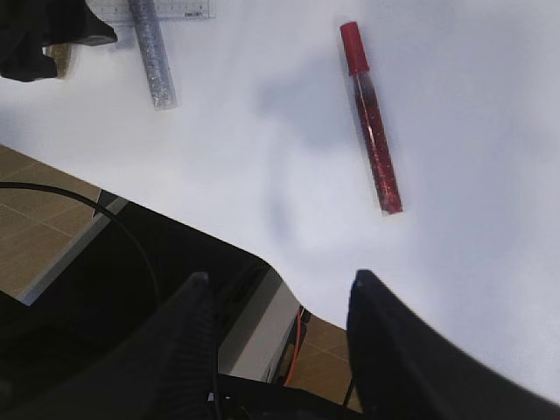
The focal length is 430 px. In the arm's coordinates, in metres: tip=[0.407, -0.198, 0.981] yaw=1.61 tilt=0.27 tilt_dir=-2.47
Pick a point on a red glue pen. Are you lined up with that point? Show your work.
Red glue pen: at (372, 122)
Going straight down, the gripper lands at: (315, 172)
Offset right in the picture ≈ 0.037 m
Offset up in the picture ≈ 0.037 m
Picture right, in the arm's axes = (cos(yaw), sin(yaw)) = (cos(1.61), sin(1.61)) = (-0.039, 0.999)
Picture up, in the arm's axes = (-sin(yaw), cos(yaw)) = (-0.999, -0.039)
Move = offset right × picture right + offset up × picture up = 0.037 × (-0.039, 0.999) + 0.037 × (-0.999, -0.039) = (-0.038, 0.036) m
Goal = tip + move = (0.407, -0.198) + (-0.038, 0.036) = (0.369, -0.162) m
Distance to move = √((-0.038)² + 0.036²) = 0.052 m
Lined up (within 0.02 m)? 0.052 ≥ 0.02, so no
